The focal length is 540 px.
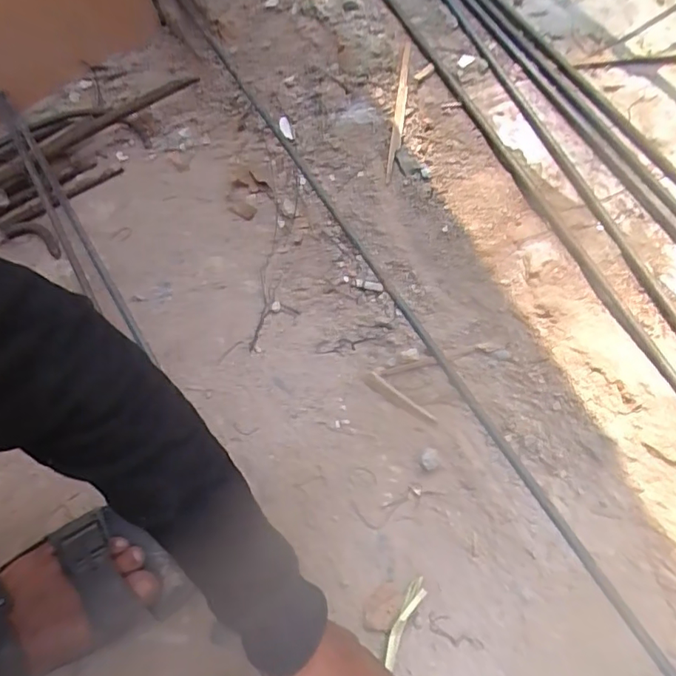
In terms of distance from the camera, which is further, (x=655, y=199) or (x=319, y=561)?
(x=655, y=199)

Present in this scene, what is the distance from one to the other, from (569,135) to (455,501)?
15.40 inches

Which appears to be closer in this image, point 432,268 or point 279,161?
point 432,268

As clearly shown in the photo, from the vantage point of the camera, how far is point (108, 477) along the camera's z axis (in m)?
0.285

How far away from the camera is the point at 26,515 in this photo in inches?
20.19

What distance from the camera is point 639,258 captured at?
0.510 m

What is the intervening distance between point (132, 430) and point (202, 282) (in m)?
0.325

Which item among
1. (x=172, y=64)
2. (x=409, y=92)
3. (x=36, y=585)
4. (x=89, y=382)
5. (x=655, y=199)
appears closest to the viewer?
(x=89, y=382)

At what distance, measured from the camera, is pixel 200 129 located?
2.127 ft

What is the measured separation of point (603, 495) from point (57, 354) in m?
0.456

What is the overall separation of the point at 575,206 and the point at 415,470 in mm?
304

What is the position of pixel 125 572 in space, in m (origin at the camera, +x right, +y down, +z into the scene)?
(-0.181, 0.200, 0.458)

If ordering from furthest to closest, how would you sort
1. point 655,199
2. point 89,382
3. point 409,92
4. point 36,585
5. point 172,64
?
point 172,64, point 409,92, point 655,199, point 36,585, point 89,382

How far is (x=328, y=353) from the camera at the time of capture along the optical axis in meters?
0.553

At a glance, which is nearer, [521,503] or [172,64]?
[521,503]

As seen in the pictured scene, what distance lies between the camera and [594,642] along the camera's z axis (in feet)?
1.507

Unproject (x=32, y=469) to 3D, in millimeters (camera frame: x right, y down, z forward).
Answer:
(-299, 128, 527)

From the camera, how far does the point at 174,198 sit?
0.630 meters

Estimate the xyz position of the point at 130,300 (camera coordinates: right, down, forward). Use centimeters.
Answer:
(-22.4, -4.0, 58.1)

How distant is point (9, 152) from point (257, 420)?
1.472 feet

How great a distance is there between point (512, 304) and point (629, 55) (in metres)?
0.332

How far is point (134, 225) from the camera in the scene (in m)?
0.618

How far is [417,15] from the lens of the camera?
0.613 metres
